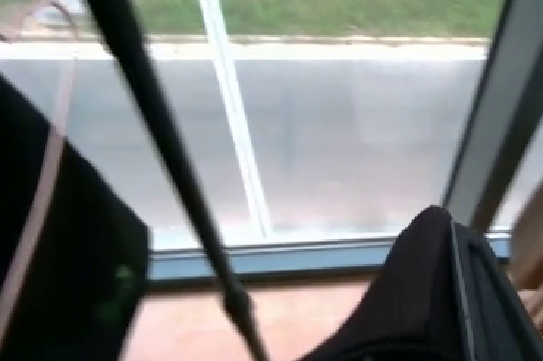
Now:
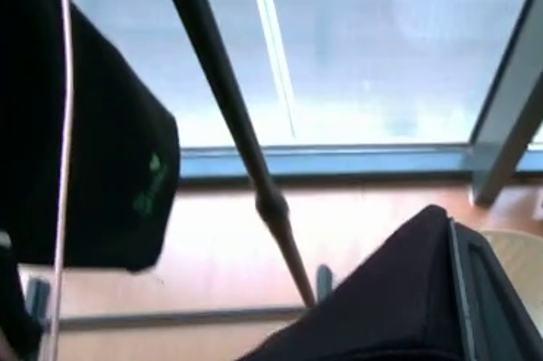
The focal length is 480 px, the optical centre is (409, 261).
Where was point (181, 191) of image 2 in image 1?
[147, 296]
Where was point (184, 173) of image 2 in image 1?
[151, 277]
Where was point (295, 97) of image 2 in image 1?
[266, 200]
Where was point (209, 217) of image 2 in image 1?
[176, 322]
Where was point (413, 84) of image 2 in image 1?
[375, 183]
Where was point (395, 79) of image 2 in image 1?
[358, 180]
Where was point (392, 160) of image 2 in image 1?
[359, 255]
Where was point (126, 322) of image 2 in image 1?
out of view
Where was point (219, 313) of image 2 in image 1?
out of view
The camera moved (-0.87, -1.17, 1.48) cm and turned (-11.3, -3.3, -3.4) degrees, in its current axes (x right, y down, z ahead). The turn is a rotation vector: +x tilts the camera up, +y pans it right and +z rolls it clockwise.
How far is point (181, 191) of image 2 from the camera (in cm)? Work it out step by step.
Same point in image 1: (147, 296)
Lens distortion: small
With the camera's turn undone = (147, 296) rotated by (11.3, 3.3, 3.4) degrees = (181, 187)
Disparity in y = 187 - 191 = -4 px, too small to triangulate
Depth ≈ 142.4 cm
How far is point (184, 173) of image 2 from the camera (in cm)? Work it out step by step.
Same point in image 1: (151, 277)
Lens distortion: small
With the camera's turn undone = (151, 277) rotated by (11.3, 3.3, 3.4) degrees = (184, 168)
Disparity in y = 168 - 173 = -5 px, too small to triangulate
Depth ≈ 139.1 cm
